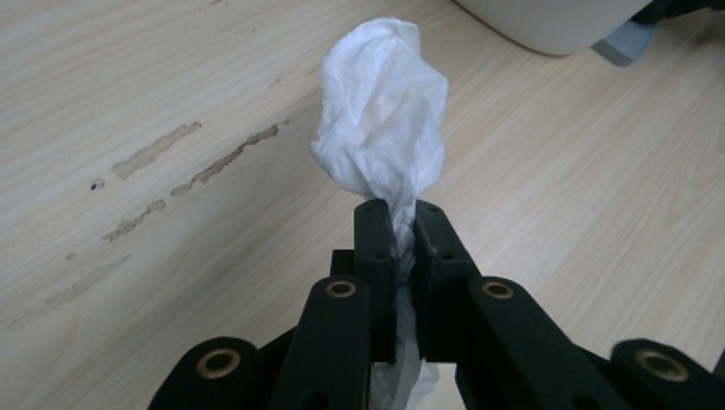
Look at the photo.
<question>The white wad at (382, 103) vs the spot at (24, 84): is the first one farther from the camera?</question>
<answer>no</answer>
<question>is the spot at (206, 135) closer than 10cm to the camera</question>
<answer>no</answer>
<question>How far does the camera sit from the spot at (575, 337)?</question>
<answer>19.9cm</answer>
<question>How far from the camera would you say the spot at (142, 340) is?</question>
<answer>15.3cm</answer>
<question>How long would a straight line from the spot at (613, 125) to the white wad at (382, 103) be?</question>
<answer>21.9cm</answer>
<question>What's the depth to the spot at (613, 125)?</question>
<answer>24.8cm</answer>
